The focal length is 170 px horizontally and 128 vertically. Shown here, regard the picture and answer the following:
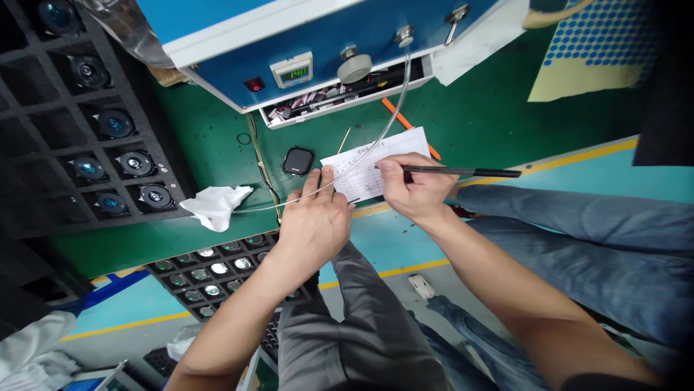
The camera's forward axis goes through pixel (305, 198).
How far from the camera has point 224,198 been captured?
259mm

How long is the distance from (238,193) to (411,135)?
259 millimetres

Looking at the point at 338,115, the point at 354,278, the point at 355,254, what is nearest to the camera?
the point at 338,115

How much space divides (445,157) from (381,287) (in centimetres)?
53.1

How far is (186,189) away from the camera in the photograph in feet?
0.83

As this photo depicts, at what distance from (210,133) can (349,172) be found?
214mm

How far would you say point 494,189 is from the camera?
0.67 metres

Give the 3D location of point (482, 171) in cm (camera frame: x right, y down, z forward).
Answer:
(14.5, -2.9, 14.3)

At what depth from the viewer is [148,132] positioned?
0.22 metres

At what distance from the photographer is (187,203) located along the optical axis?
0.24 meters

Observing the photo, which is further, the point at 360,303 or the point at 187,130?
the point at 360,303

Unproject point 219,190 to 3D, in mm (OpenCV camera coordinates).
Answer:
(-133, -17, 274)

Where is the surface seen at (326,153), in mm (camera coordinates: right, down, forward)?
(31, -86, 253)

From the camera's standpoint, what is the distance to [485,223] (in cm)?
82.9

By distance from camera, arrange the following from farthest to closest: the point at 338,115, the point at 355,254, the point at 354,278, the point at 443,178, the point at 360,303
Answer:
the point at 355,254 > the point at 354,278 > the point at 360,303 > the point at 338,115 > the point at 443,178

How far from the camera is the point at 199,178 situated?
276mm

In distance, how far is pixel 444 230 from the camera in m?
0.23

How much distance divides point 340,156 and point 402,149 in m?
0.08

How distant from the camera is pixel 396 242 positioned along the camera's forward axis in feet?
3.71

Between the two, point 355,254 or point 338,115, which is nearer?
point 338,115

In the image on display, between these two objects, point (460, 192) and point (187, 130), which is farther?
point (460, 192)

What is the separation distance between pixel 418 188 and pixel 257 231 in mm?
256

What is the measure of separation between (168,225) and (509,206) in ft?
3.28
